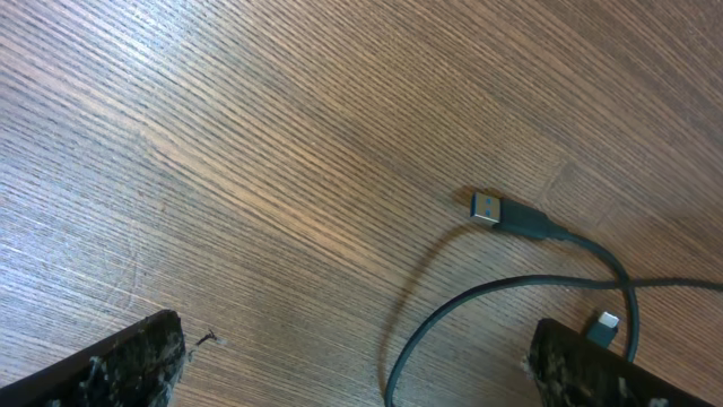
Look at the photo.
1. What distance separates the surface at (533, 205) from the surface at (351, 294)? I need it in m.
0.099m.
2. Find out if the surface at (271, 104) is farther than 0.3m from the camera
No.
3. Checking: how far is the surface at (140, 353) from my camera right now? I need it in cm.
7.8cm.
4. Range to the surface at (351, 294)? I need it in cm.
17.4cm.
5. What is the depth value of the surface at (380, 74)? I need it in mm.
152mm.
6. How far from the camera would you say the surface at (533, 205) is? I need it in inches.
7.0in.
